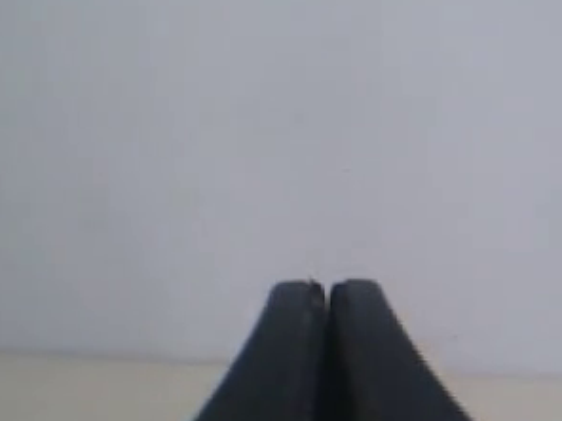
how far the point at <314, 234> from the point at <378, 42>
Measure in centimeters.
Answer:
18.0 centimeters.
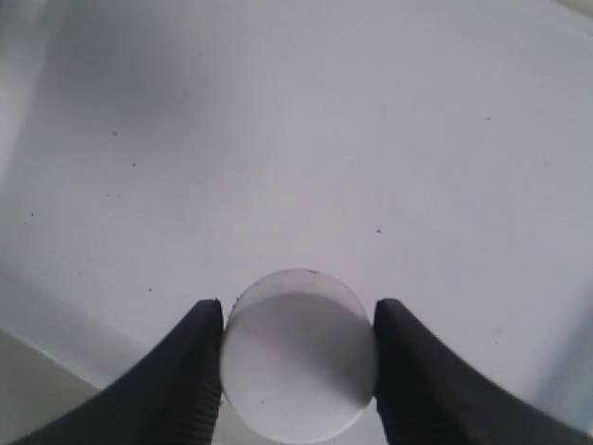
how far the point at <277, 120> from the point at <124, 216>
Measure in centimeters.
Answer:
7.4 centimeters.
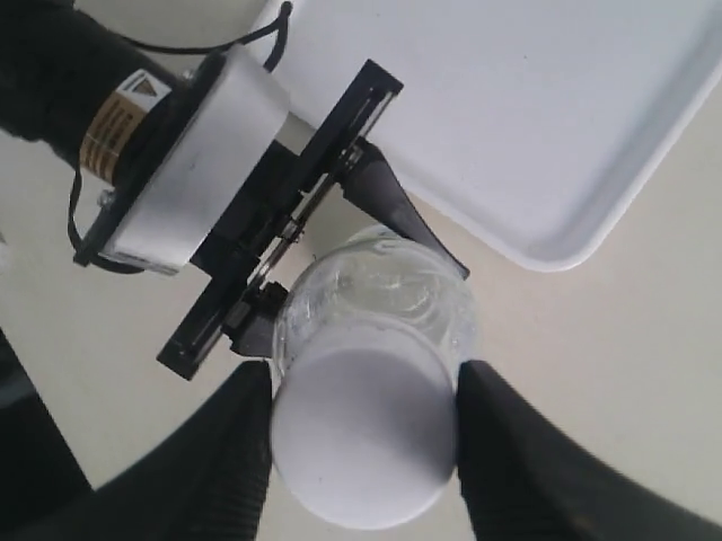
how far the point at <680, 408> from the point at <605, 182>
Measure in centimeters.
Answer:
13.1 centimeters.
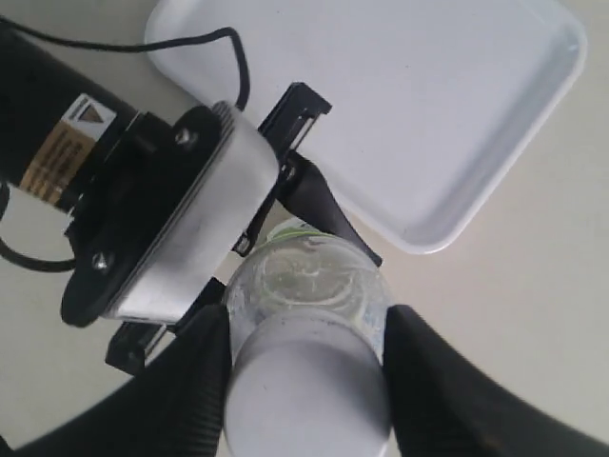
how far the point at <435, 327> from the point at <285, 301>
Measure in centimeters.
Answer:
22.3 centimeters.
